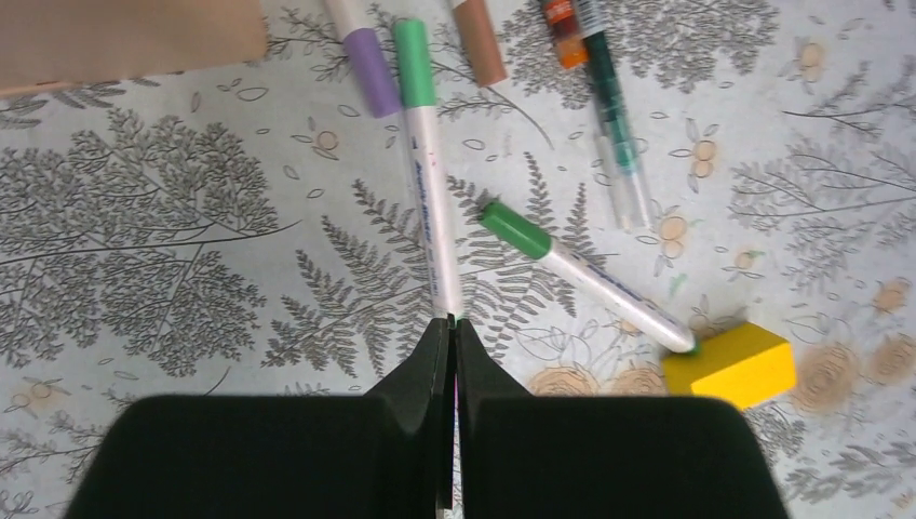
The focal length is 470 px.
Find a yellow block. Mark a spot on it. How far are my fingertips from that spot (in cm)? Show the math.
Where the fingertips would meet: at (453, 323), depth: about 14.9 cm
Yellow block: at (739, 372), depth: about 20.6 cm
Ahead = object depth - fingertip depth = 20.6 - 14.9 = 5.7 cm
Right of the fingertips: about 12.7 cm
Down from the fingertips: about 3.0 cm
Distance = sqrt(ahead^2 + right^2 + down^2) = sqrt(5.7^2 + 12.7^2 + 3.0^2) = 14.2 cm
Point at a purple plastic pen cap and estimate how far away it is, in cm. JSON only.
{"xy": [371, 64], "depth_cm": 16.9}
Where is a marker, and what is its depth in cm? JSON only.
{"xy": [500, 218], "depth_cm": 19.2}
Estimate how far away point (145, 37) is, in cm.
16.5
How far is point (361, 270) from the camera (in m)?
0.197
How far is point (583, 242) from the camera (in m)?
0.208
